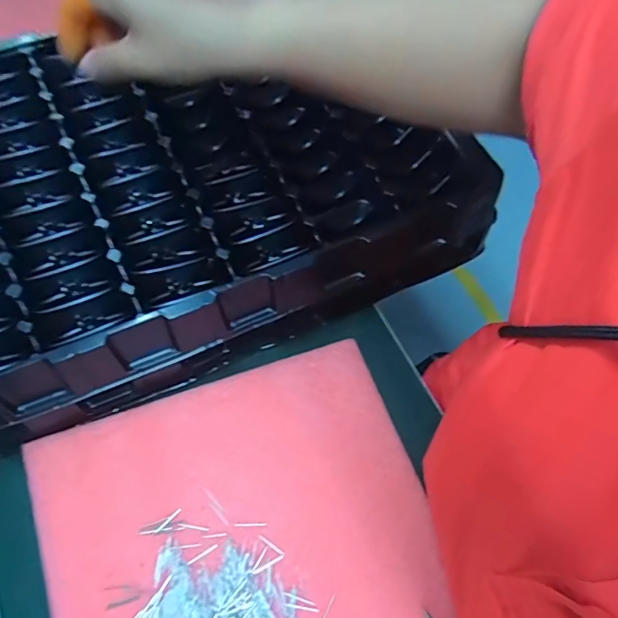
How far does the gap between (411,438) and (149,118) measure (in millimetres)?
347

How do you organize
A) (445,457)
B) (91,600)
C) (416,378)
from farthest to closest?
(416,378)
(91,600)
(445,457)

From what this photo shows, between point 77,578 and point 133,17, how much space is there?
0.368 metres

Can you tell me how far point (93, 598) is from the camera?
295 mm

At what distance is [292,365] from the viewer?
0.390m

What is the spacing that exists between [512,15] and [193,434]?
1.095 ft

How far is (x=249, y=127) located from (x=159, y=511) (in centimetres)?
31.9

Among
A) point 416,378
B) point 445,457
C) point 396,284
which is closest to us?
point 445,457

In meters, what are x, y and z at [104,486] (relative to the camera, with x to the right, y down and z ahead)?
(-0.145, 0.127, 0.332)

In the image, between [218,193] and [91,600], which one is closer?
[91,600]

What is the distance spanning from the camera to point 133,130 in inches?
17.71

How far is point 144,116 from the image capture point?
1.487 ft

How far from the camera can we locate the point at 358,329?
0.416 metres

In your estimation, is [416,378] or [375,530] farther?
[416,378]

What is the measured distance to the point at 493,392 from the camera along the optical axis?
0.223 meters

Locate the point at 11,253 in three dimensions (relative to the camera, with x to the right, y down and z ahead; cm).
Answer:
(-21.5, -3.6, 37.2)

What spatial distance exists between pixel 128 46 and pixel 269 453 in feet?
0.954

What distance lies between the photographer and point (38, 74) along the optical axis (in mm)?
478

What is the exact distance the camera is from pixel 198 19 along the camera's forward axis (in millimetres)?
353

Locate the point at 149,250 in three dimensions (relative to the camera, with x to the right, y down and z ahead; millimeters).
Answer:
(-120, -40, 386)

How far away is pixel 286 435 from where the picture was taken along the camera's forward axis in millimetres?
356

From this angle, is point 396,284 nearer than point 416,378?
No

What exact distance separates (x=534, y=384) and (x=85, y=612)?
1.006ft
